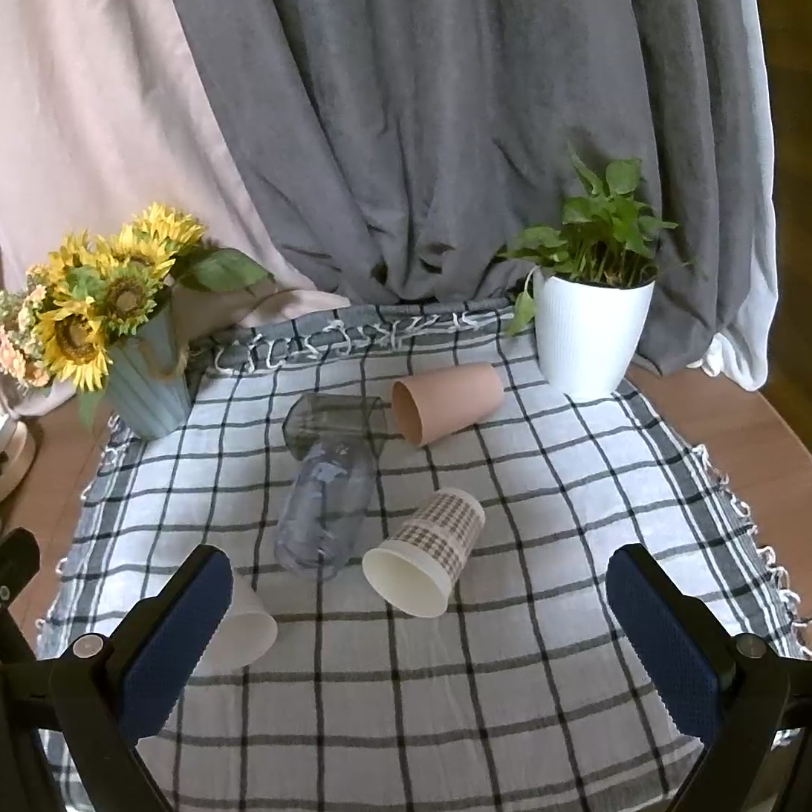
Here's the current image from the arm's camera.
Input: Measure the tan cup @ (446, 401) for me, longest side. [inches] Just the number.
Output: 4.9
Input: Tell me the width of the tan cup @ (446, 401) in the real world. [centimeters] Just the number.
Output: 6.6
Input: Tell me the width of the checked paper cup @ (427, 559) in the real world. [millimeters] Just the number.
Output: 60
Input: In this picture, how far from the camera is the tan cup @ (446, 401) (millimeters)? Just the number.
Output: 458
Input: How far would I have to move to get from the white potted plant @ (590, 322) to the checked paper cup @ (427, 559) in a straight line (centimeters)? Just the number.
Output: 29.9
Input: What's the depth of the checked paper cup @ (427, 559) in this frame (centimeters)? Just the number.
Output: 31.2
